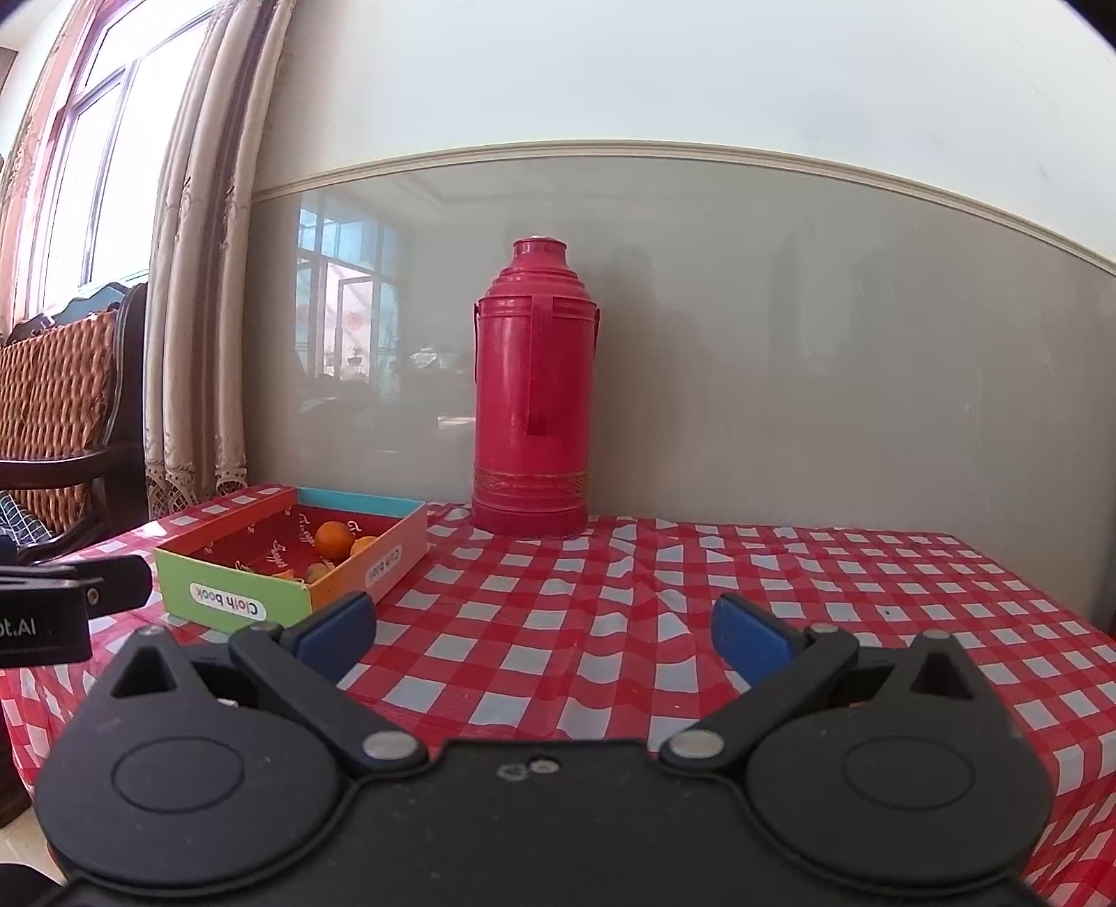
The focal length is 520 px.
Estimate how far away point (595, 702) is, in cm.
30.0
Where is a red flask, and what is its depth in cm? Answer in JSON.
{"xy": [536, 316], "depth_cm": 53.6}
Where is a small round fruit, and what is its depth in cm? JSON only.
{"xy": [335, 536], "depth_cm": 49.7}
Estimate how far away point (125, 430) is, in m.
0.760
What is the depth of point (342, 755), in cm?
5.4
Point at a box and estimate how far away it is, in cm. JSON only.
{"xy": [218, 580], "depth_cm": 32.1}
